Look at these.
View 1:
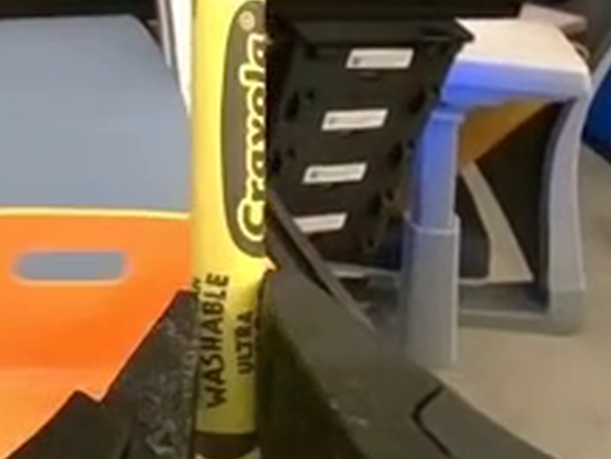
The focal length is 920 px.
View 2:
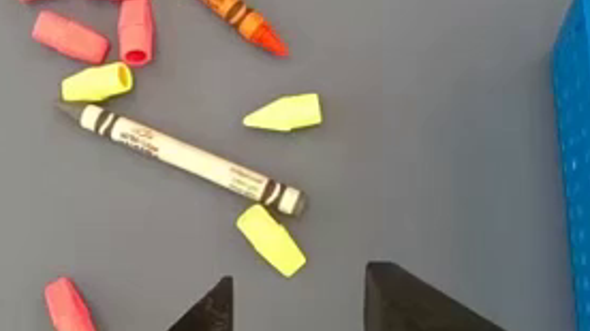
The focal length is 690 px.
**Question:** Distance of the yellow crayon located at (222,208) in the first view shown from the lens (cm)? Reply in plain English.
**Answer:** I'd say 10.2 cm.

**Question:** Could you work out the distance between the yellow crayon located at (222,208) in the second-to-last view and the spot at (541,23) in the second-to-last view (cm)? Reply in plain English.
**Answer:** Best guess: 78.1 cm.

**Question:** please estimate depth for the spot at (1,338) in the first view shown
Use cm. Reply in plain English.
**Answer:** It's 26.1 cm away.

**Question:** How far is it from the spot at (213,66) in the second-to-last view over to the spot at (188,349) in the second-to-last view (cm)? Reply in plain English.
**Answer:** roughly 3.4 cm

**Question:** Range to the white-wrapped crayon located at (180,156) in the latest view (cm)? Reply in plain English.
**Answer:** The camera is 22.5 cm from the white-wrapped crayon located at (180,156) in the latest view.

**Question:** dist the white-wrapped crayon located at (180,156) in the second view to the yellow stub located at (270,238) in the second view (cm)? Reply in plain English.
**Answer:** Roughly 3.9 cm in a straight line.

